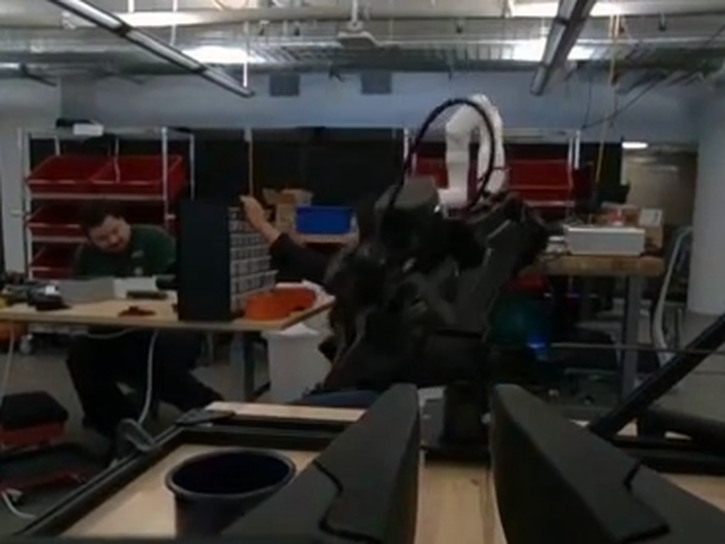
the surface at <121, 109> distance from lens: 5.647 m
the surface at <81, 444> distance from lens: 2.901 m
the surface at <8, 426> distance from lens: 2.804 m
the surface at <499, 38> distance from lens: 4.836 m
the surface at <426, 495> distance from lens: 0.666 m
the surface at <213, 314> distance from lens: 2.313 m
